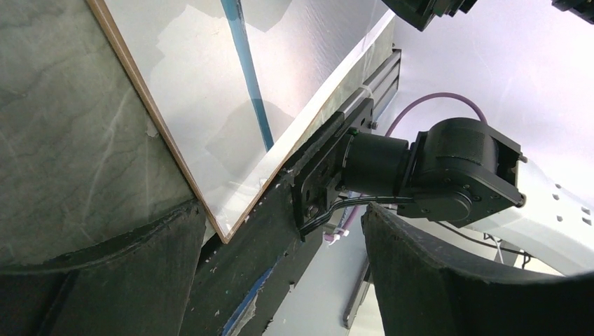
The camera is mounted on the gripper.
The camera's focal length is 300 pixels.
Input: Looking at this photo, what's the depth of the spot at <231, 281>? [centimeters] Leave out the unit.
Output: 19.1
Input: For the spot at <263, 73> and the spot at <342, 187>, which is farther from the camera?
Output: spot at <342, 187>
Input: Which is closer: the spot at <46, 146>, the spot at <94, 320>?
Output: spot at <94, 320>
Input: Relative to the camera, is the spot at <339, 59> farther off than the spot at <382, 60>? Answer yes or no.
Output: no
